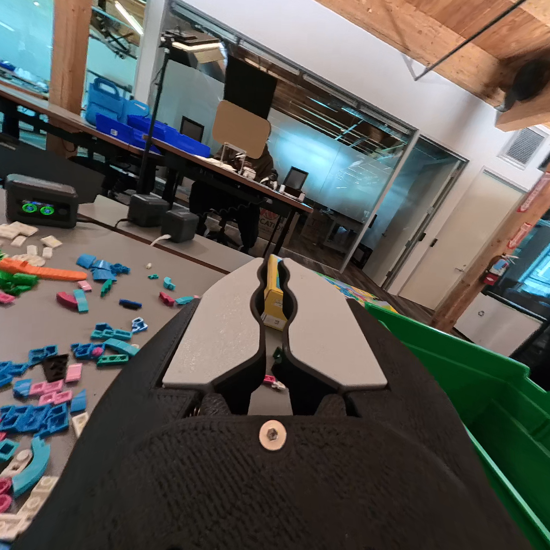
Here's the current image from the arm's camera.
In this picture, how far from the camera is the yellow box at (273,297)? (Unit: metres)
That's 0.34 m.
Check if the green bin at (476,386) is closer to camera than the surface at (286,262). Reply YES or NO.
NO
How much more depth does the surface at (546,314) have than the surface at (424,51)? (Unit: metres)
Something like 0.64 m.
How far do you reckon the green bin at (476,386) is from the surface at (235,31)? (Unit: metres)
Straight line: 4.29 m.
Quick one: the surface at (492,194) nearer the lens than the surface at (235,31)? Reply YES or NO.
NO
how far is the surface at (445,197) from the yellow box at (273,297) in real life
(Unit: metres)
Approximately 4.56 m.
